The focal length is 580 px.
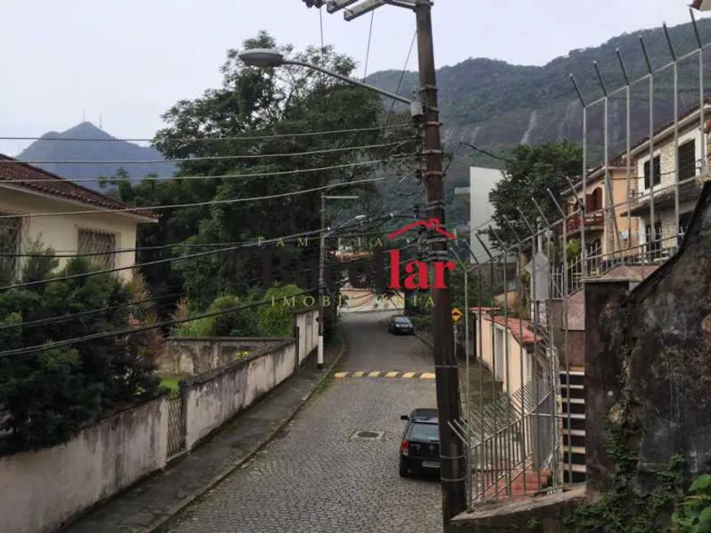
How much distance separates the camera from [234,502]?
35.0 feet

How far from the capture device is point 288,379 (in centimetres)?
2269

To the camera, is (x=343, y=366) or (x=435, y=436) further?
(x=343, y=366)

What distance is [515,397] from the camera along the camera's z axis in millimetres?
9320

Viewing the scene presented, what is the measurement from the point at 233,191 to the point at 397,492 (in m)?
20.5

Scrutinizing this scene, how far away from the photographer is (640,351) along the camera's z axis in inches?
177

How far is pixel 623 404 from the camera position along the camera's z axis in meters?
4.60

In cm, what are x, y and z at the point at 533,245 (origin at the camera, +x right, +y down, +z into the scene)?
(181, -22, 586)

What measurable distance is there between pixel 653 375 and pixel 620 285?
0.78 metres

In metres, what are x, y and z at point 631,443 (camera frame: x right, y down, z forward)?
(2.17, 1.39, 4.54)

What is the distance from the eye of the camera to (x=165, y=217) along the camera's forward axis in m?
37.3

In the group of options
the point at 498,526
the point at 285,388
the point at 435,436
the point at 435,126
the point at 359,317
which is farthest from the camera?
the point at 359,317

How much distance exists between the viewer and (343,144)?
3112cm

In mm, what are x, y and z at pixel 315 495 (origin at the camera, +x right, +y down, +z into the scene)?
(-743, 4304, 10812)

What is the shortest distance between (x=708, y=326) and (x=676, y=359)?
0.33m

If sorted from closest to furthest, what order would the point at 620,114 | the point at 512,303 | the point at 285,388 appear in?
the point at 512,303
the point at 285,388
the point at 620,114

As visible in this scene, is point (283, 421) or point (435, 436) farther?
point (283, 421)

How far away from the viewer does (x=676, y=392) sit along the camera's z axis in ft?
13.8

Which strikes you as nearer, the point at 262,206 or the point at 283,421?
the point at 283,421

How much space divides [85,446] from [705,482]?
8.80 metres

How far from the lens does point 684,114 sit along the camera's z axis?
13.6m

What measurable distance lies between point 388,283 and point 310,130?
8713 mm

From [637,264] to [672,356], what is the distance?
7.51 feet
